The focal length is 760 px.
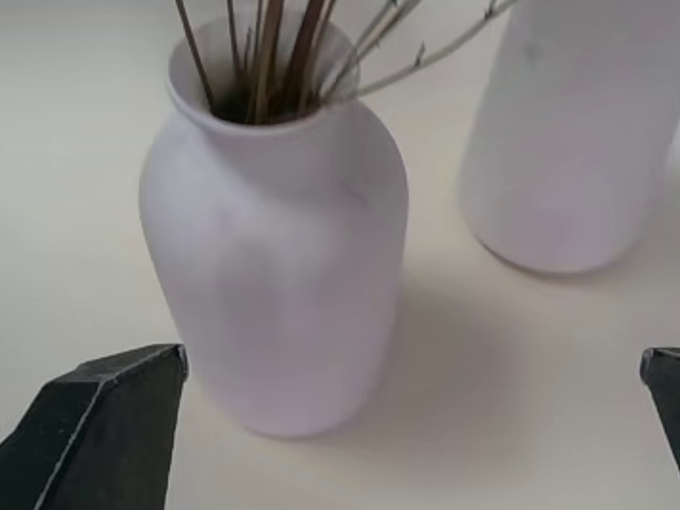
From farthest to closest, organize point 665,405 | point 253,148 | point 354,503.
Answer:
point 354,503
point 253,148
point 665,405

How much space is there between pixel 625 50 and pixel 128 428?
0.216 meters

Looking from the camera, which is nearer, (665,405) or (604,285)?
(665,405)

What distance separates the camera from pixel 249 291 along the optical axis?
206mm

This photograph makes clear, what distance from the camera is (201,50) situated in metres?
0.196

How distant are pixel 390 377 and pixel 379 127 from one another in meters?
0.121

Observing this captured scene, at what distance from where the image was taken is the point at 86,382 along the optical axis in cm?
7.7

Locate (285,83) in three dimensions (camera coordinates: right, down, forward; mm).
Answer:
(-14, -44, 199)

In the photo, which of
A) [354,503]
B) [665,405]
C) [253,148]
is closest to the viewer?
[665,405]

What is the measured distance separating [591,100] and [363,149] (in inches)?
4.01

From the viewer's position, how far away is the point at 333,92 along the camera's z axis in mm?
188

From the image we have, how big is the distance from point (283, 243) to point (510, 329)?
0.489 feet

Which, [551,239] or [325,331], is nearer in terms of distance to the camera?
[325,331]

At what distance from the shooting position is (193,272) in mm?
208

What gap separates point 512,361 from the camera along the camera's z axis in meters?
0.303

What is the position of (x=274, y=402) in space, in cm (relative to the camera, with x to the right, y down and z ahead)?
(-2.2, 5.0, 25.4)

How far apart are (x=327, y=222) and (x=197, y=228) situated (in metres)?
0.034

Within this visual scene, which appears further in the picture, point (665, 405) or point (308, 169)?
point (308, 169)

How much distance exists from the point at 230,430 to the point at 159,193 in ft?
0.357

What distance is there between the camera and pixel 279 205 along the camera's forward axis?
19.0 centimetres

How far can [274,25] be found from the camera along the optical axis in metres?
0.186

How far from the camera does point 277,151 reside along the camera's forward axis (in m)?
0.183

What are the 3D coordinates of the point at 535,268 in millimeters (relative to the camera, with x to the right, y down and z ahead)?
(84, 6, 324)
